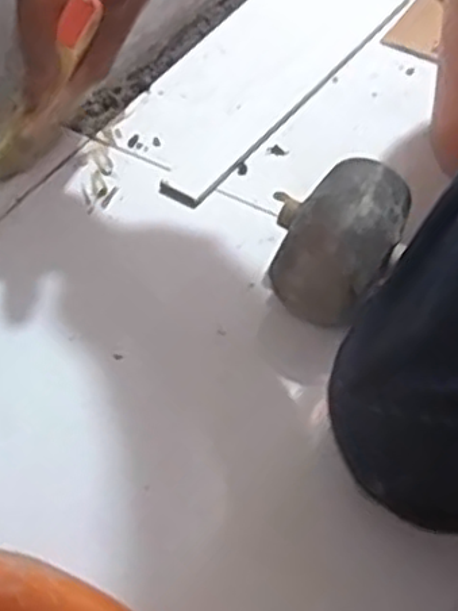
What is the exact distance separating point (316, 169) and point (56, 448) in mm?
336

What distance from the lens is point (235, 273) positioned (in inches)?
23.40

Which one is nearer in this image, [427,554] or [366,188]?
[427,554]

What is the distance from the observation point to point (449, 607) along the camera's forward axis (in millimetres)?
446

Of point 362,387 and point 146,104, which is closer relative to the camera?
point 362,387

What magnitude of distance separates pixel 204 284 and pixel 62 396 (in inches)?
5.27

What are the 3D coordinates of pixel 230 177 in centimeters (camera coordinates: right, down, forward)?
(0.1, -10.4, 67.0)

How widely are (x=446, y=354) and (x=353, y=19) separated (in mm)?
575

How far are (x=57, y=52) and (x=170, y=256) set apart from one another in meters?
0.163

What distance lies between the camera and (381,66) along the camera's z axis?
0.791 m

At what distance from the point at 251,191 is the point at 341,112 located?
14.0 cm

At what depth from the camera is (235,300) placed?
0.577 m

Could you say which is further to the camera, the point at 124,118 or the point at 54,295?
the point at 124,118

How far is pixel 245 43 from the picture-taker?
0.807 m

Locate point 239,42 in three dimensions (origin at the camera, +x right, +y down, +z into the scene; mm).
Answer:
(10, -256, 805)

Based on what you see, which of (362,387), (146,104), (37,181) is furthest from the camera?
(146,104)

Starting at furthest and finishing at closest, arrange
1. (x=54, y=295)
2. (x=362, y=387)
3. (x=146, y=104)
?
1. (x=146, y=104)
2. (x=54, y=295)
3. (x=362, y=387)

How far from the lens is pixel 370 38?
82.0cm

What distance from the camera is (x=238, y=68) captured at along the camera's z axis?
777mm

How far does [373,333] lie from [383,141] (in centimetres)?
34.8

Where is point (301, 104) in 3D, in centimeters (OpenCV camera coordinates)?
(6.5, -17.9, 73.9)

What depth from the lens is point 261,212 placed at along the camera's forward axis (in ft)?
2.103

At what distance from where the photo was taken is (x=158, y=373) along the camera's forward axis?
1.734 feet
